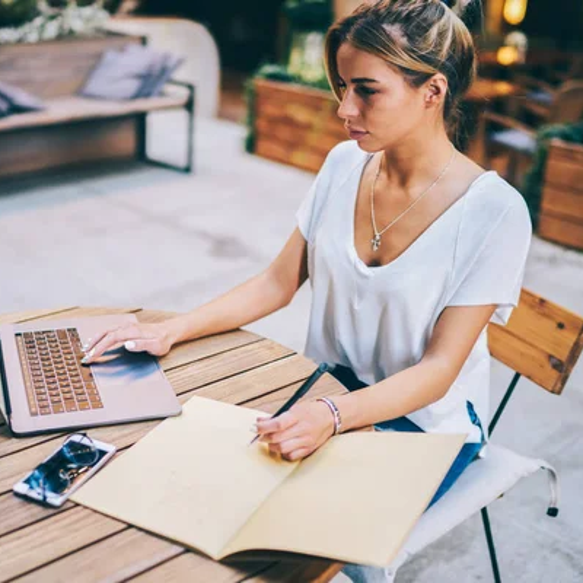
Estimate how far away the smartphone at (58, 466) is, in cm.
112.3
